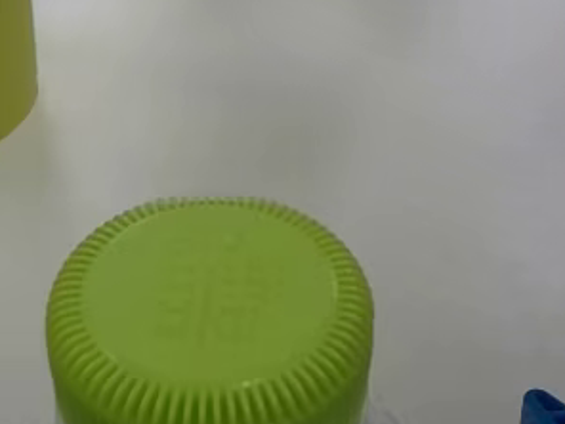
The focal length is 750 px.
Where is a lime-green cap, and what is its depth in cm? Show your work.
Position in the image: (210, 346)
Edge pixels: (48, 358), (371, 358)
Size in the image = 371 - 48 = 323 px
Actual size ≈ 2.9 cm
Distance from the camera = focal length × actual size / size in the image = 750 × 2.9 / 323 = 6.7 cm
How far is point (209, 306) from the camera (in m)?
0.068
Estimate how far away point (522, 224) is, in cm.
38.5
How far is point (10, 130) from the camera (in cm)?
43.9
